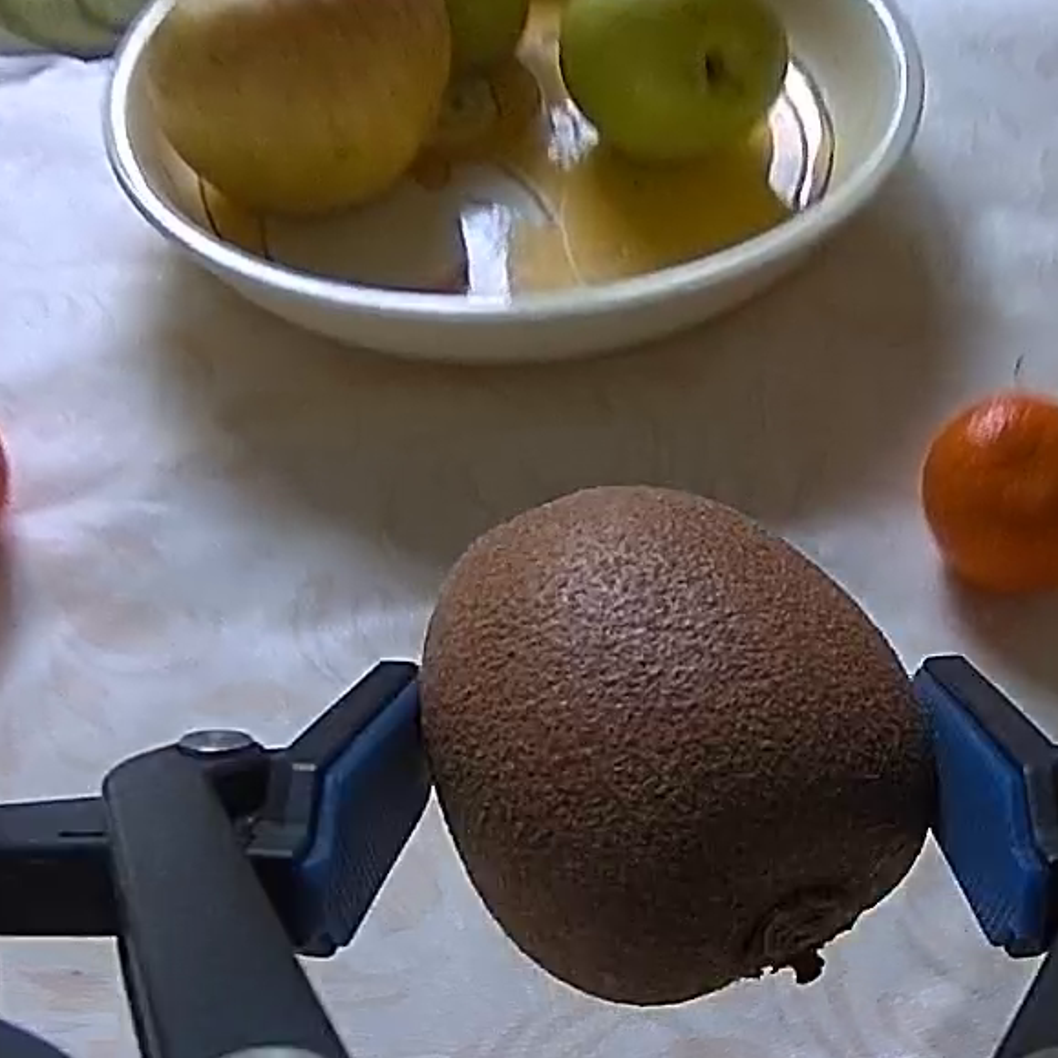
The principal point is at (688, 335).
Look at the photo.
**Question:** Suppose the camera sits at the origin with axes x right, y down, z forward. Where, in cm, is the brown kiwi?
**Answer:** (0.0, 3.1, 11.6)

